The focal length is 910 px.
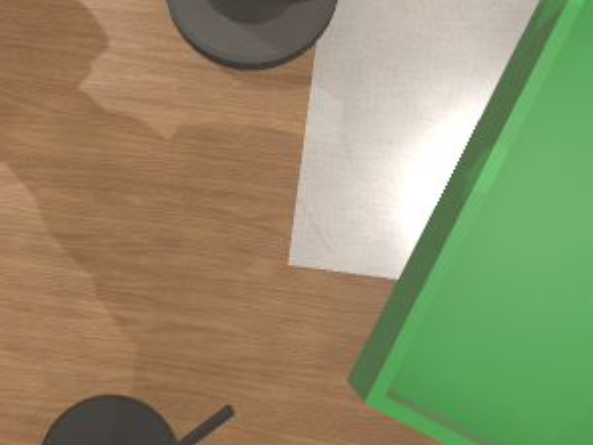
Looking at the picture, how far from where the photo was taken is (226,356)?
714 mm

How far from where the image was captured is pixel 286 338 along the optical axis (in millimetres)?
717

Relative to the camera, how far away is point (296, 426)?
0.713m

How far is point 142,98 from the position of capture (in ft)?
2.368

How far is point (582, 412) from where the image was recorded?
2.365 ft

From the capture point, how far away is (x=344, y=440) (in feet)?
2.344
